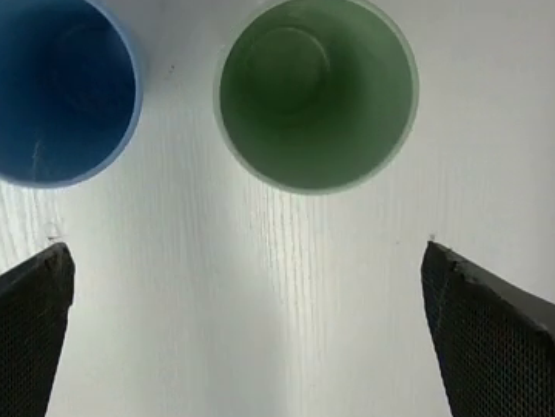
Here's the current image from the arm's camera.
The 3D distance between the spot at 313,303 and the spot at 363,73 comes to 7 inches.
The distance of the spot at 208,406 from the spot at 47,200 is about 7 inches.
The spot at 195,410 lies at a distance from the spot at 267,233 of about 6 inches.
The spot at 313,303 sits 17 inches from the camera.
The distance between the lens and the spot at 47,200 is 15 inches.
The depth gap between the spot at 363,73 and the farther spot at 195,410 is 5 inches.
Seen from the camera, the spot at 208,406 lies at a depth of 17 inches.
